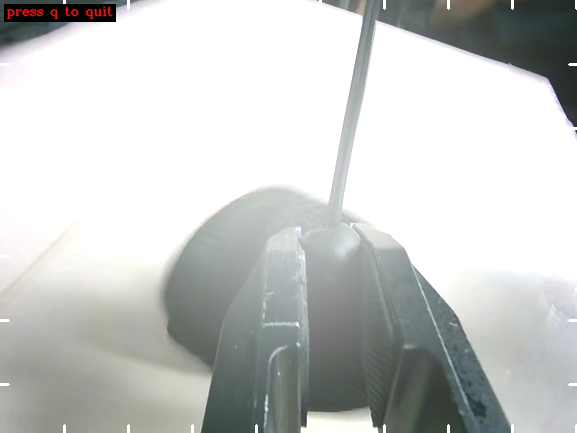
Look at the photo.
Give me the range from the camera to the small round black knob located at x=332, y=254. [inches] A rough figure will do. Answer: approximately 3 in
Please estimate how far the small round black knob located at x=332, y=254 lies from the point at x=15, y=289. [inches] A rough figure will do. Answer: approximately 7 in
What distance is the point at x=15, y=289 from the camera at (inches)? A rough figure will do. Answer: approximately 7 in
